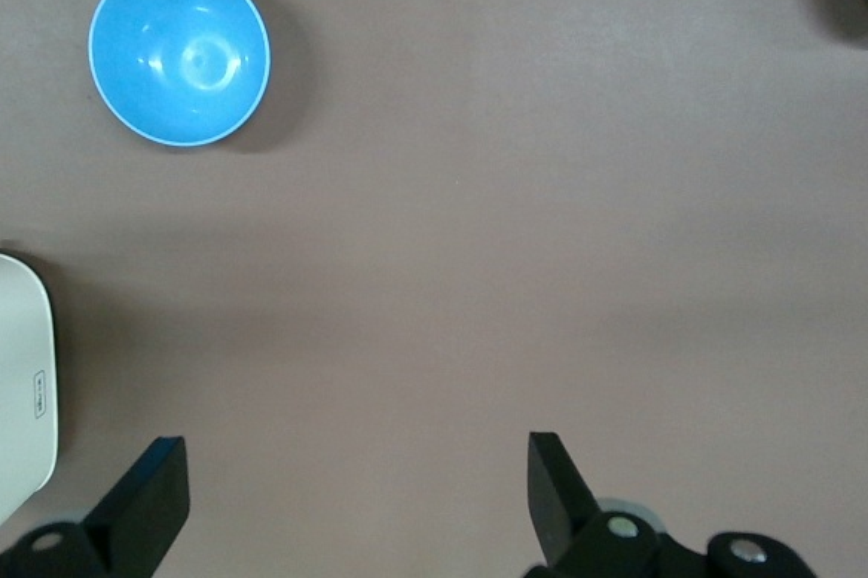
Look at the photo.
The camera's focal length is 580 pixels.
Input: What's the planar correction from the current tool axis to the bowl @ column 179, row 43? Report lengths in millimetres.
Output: left: 167 and up: 185
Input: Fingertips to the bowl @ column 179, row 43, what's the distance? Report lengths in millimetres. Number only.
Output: 405
